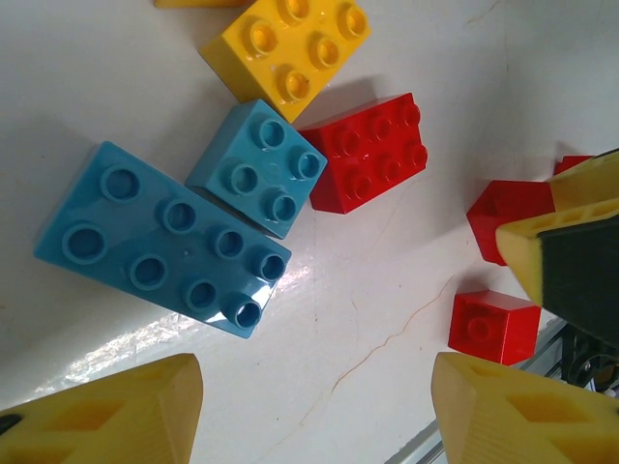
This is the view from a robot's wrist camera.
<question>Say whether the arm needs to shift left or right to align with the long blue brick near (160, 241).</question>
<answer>left</answer>
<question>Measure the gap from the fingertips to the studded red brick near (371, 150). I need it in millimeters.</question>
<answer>82 millimeters</answer>
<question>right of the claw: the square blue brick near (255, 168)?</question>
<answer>no</answer>
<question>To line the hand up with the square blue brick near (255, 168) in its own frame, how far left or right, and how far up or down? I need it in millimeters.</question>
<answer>left: 17 millimeters; up: 41 millimeters</answer>
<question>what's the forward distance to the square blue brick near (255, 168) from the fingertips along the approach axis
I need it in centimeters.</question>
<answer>3.6 centimeters</answer>
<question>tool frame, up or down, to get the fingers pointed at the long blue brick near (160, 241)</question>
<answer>up</answer>
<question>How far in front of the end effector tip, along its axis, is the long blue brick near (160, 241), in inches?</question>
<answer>0.7 inches</answer>
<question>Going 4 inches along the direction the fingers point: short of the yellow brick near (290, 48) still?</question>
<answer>no</answer>
